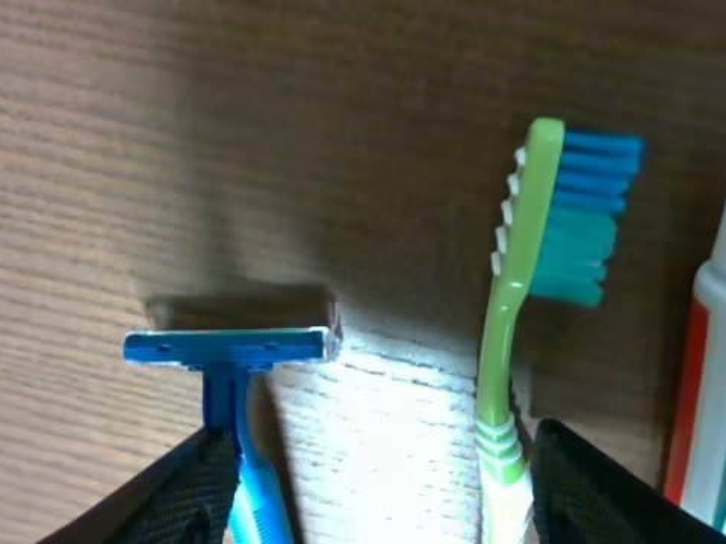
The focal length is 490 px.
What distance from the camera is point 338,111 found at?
86 mm

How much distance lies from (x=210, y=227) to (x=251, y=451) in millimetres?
48

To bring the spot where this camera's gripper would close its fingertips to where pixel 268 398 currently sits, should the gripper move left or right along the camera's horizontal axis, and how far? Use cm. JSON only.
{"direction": "left", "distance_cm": 2.2}

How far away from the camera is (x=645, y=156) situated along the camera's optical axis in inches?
3.23

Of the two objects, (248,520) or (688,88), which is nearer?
(688,88)

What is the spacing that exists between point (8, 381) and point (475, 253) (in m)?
0.115

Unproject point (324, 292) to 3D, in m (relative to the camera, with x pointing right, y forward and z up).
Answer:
(-0.008, 0.100, -0.004)

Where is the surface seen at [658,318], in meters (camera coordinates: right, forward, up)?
(0.056, 0.092, -0.009)

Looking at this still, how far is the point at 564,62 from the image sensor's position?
0.258 feet

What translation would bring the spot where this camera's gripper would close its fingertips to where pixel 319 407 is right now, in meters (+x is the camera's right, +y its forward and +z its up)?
(-0.010, 0.015, 0.004)

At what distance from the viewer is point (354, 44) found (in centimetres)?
8.2

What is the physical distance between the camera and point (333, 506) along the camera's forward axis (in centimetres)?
12.1

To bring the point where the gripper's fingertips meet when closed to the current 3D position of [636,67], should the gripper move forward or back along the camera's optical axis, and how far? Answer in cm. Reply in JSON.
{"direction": "back", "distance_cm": 1.8}

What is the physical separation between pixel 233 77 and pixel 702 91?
0.078 metres

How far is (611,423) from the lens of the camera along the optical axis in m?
0.102

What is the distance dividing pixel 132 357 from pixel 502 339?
75 millimetres

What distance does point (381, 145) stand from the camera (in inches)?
3.45

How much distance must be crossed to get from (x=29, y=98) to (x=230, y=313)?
5.6 centimetres

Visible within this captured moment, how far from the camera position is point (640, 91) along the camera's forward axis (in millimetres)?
79

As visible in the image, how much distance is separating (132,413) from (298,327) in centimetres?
5.0

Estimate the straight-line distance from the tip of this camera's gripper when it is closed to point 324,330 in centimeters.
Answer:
2.4

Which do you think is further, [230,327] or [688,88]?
[230,327]

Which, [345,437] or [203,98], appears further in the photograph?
[345,437]

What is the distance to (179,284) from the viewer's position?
4.08 inches

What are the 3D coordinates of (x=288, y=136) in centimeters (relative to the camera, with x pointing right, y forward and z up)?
(-1.4, 8.9, 2.5)
